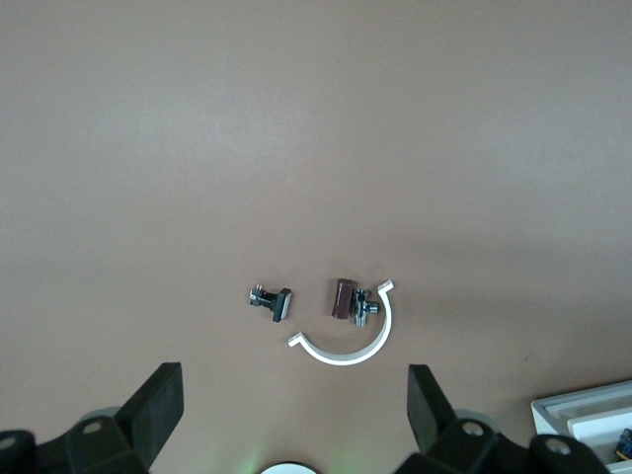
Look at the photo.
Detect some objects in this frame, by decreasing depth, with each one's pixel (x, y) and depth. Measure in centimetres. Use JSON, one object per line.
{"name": "white curved plastic part", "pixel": [358, 356], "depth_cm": 63.4}
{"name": "black metal connector", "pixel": [362, 306], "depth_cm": 61.9}
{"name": "black metal connector", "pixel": [277, 303], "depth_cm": 61.5}
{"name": "brown cylindrical part", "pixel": [342, 307], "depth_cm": 61.0}
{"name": "white plastic tray", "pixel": [595, 417], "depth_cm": 56.1}

